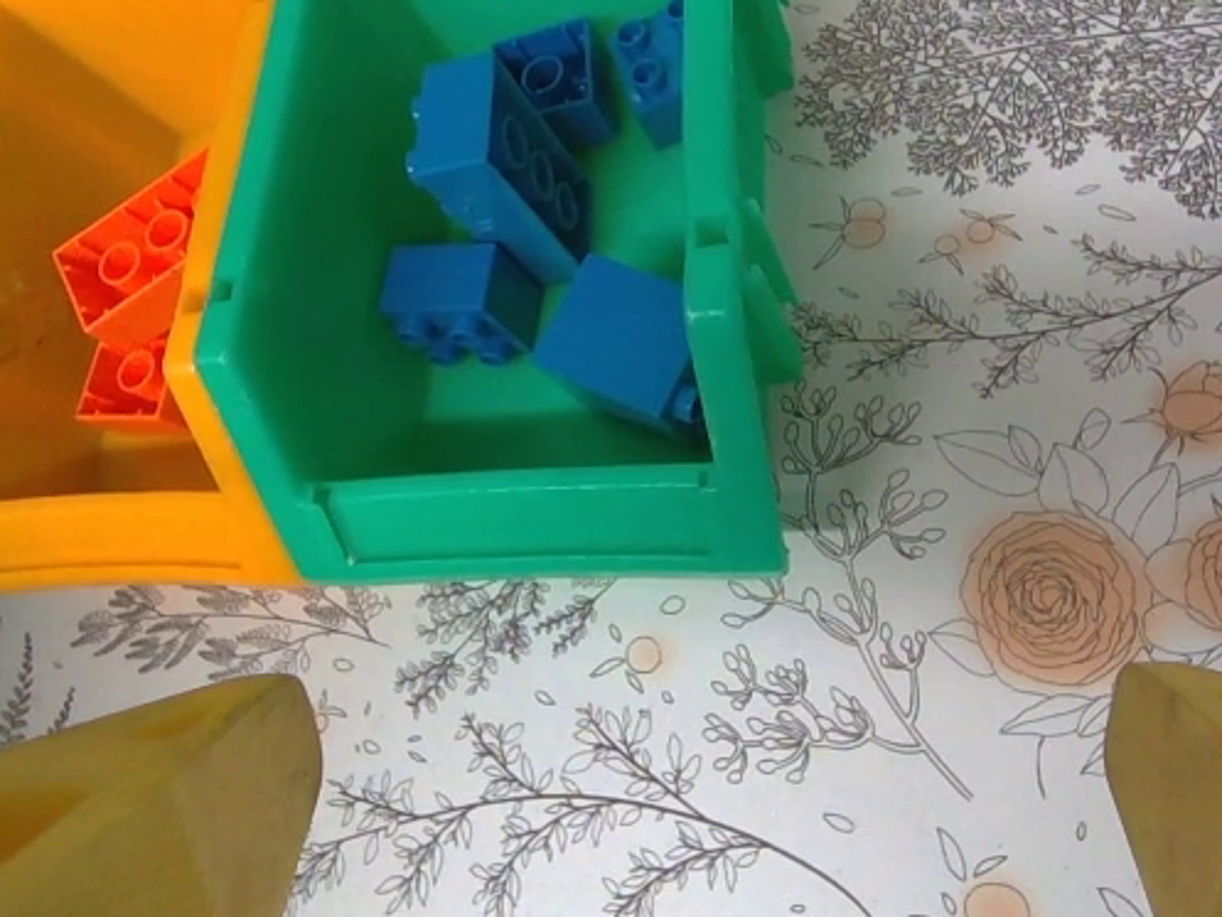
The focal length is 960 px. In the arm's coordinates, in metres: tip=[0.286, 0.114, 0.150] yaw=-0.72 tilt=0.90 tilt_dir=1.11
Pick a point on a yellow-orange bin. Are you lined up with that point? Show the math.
Yellow-orange bin: at (99, 65)
Going straight down, the gripper lands at: (898, 747)
Error right in the image ≈ -0.231 m
Error up in the image ≈ 0.209 m
Image right, in the arm's axes = (cos(yaw), sin(yaw)) = (cos(-0.72), sin(-0.72)) = (0.752, -0.659)
Image up, in the arm's axes = (-sin(yaw), cos(yaw)) = (0.659, 0.752)
Move = error right · image right + error up · image up = -0.231 · (0.752, -0.659) + 0.209 · (0.659, 0.752) = (-0.036, 0.309) m
Goal = tip + move = (0.286, 0.114) + (-0.036, 0.309) = (0.250, 0.423) m
Length of the move = √((-0.036)² + 0.309²) = 0.311 m
Lined up (within 0.02 m)? 0.311 ≥ 0.02, so no
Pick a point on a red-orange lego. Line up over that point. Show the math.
Red-orange lego: at (121, 269)
Going straight down, the gripper lands at: (898, 747)
Error right in the image ≈ -0.204 m
Error up in the image ≈ 0.131 m
Image right, in the arm's axes = (cos(yaw), sin(yaw)) = (cos(-0.72), sin(-0.72)) = (0.752, -0.659)
Image up, in the arm's axes = (-sin(yaw), cos(yaw)) = (0.659, 0.752)
Move = error right · image right + error up · image up = -0.204 · (0.752, -0.659) + 0.131 · (0.659, 0.752) = (-0.067, 0.233) m
Goal = tip + move = (0.286, 0.114) + (-0.067, 0.233) = (0.219, 0.347) m
Length of the move = √((-0.067)² + 0.233²) = 0.242 m
Lined up to begin with (within 0.02 m)? 0.242 ≥ 0.02, so no
